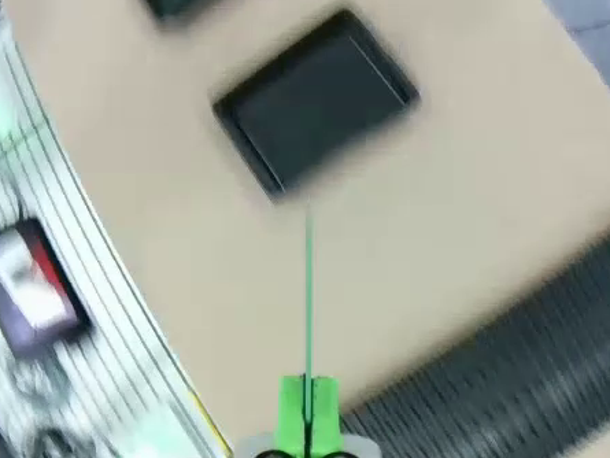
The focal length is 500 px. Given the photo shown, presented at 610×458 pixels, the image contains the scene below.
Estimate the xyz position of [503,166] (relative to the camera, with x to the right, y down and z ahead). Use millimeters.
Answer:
(210, -69, 491)

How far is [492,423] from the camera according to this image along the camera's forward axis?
0.46 m

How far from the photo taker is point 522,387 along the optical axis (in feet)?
1.50

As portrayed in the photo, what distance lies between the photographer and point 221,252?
55.6 cm

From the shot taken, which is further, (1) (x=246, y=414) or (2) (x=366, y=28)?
(1) (x=246, y=414)

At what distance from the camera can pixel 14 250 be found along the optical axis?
2.368 ft

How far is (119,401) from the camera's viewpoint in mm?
734

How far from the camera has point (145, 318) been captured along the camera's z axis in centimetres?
72.2

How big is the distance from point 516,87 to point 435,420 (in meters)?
0.37

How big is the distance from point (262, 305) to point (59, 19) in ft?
1.69

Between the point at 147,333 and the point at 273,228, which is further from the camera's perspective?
the point at 147,333

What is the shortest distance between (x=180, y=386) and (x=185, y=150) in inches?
14.25

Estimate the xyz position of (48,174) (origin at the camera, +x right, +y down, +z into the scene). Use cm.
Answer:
(-44.6, -10.2, 77.7)

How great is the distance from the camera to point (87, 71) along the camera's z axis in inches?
23.81

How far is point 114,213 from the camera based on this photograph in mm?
589

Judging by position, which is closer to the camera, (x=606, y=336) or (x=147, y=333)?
(x=606, y=336)

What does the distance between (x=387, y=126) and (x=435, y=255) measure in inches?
5.75

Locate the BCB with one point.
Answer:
(309, 296)
